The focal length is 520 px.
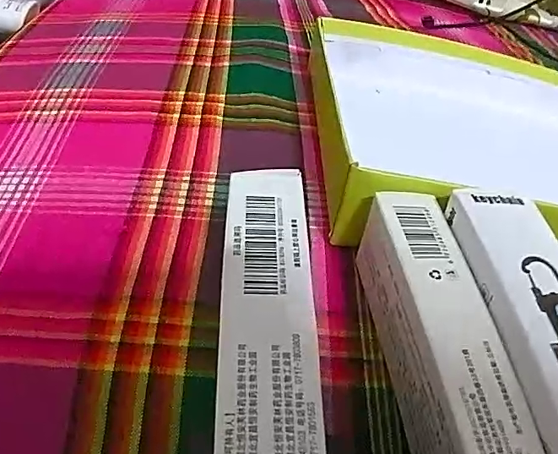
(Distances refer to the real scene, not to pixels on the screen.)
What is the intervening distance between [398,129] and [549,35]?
1.310 ft

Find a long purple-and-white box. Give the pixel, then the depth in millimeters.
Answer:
[271,365], 108 millimeters

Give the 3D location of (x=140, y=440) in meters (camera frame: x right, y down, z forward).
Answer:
(-0.036, 0.054, 0.123)

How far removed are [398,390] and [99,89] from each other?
210 mm

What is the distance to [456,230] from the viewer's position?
147 mm

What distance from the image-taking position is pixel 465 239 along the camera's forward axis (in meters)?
0.142

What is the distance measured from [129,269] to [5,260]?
0.046m

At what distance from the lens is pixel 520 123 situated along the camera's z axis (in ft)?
0.939

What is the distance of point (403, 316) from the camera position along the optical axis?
136mm

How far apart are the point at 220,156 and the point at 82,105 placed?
8.3cm

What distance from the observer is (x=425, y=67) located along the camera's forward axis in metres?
0.290

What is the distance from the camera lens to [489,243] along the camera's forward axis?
135mm

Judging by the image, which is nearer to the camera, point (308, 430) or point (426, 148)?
point (308, 430)

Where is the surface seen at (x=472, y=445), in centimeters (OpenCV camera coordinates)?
(4.2, 4.5, 9.8)

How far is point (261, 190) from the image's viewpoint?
0.157 m

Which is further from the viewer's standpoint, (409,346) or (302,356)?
(409,346)

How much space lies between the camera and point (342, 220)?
0.177m

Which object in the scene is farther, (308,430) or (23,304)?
(23,304)
